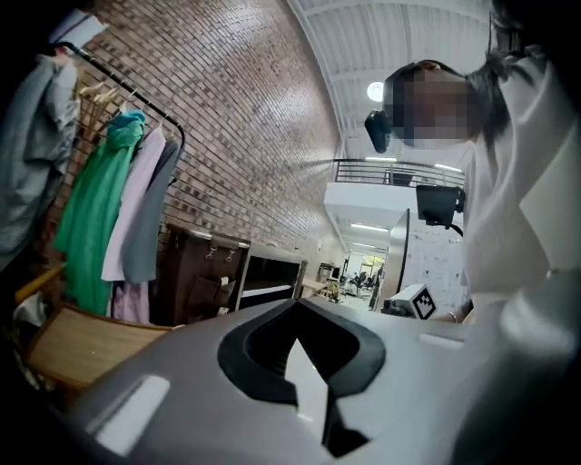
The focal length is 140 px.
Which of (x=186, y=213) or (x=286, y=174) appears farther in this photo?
(x=286, y=174)

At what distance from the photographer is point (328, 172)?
3.12 m

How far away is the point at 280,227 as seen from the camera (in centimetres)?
177.1

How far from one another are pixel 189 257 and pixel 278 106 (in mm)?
1811

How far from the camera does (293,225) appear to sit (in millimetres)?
2086

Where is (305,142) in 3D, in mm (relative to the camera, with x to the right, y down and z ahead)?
(217, -1424, 1968)

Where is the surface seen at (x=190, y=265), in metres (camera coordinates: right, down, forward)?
(-0.403, 0.139, 0.461)

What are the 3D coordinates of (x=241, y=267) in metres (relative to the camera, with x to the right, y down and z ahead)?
(-0.258, 0.191, 0.671)

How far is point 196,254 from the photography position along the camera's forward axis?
47.8cm

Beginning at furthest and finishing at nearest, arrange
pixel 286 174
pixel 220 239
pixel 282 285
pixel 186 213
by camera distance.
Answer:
pixel 286 174
pixel 282 285
pixel 186 213
pixel 220 239

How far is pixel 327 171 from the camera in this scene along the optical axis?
9.975 feet

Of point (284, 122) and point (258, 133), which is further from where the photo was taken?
point (284, 122)

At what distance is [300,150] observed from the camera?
188.1 centimetres

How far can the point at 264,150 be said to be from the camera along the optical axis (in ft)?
4.24

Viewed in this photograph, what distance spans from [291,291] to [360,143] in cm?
480.8

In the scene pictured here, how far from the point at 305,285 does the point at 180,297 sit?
5.352 feet

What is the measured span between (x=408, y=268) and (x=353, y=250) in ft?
10.83

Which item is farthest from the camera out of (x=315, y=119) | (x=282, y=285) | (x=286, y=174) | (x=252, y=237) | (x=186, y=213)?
(x=315, y=119)

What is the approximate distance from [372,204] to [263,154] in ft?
7.84

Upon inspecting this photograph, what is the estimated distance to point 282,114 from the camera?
4.578 feet

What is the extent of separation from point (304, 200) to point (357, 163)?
2.22 metres

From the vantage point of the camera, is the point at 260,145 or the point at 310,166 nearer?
the point at 260,145

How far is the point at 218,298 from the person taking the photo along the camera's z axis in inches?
21.10
